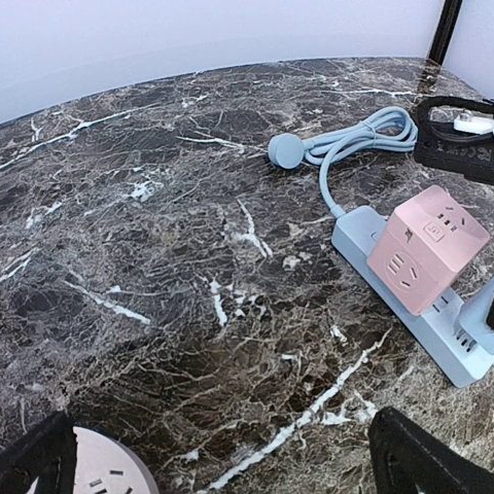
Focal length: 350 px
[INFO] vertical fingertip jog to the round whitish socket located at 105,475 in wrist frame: 9.6 cm down.
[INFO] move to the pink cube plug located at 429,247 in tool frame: 12.6 cm to the right; 1.0 cm up; 11.3 cm forward.
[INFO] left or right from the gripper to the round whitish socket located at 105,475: Left.
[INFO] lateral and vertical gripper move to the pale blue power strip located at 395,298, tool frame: 13.3 cm to the right; 5.0 cm down.
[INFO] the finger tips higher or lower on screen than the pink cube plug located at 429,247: Lower.
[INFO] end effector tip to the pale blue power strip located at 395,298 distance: 20.7 cm.
